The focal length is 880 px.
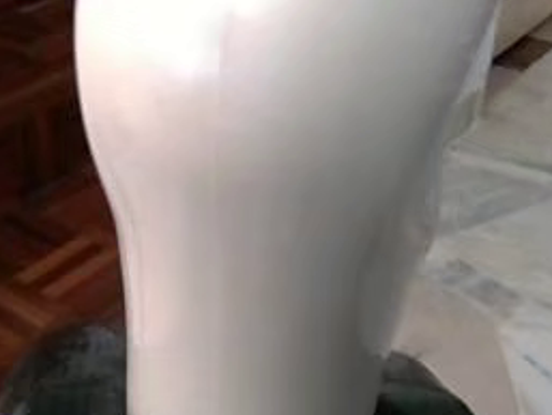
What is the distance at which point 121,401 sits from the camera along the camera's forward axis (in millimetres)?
73

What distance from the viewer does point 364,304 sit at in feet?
0.208

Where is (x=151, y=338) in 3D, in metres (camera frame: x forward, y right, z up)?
(0.065, -0.009, -0.010)

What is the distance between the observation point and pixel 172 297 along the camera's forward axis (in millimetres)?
62

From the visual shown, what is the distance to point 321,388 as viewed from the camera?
0.065 m

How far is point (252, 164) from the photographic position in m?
0.058

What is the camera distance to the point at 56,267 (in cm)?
105.2

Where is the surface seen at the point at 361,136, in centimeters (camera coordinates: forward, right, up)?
(5.9, 0.5, 0.4)

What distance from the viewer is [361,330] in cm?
6.4

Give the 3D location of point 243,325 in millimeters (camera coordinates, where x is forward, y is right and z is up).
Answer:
(61, -2, -8)

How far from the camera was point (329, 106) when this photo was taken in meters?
0.058

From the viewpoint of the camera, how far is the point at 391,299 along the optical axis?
65mm
